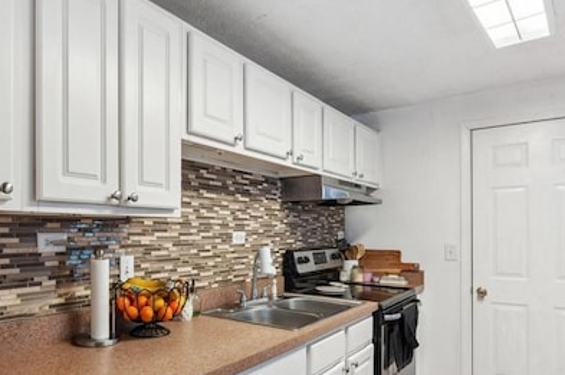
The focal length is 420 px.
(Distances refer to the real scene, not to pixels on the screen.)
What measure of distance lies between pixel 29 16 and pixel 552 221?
3175mm

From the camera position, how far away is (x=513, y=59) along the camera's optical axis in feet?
8.96

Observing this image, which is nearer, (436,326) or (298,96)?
(298,96)

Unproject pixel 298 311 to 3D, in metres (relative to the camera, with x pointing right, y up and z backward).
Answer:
(0.08, -0.68, -2.26)

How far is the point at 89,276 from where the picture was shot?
1.51 m

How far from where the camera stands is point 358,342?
7.08 ft

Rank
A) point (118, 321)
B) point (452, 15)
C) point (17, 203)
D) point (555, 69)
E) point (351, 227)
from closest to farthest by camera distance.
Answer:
point (17, 203), point (118, 321), point (452, 15), point (555, 69), point (351, 227)

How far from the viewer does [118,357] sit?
3.99 feet

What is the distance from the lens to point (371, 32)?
88.3 inches

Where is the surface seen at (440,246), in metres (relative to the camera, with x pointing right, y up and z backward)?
(1.17, -0.46, -3.32)

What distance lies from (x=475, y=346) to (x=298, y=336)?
213cm

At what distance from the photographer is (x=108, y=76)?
1.32 meters

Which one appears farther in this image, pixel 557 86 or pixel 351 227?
pixel 351 227

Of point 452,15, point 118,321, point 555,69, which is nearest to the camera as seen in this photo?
point 118,321

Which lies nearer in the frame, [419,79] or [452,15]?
[452,15]

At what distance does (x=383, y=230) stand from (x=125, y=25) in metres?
2.69

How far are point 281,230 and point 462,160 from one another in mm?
1488

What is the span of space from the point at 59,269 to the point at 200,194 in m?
0.85

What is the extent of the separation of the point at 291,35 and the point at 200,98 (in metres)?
0.75

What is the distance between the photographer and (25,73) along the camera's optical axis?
1.10 metres

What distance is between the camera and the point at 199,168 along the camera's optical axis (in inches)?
84.0

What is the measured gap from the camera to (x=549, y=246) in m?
3.01

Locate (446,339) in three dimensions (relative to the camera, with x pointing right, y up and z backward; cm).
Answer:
(121, -115, -322)
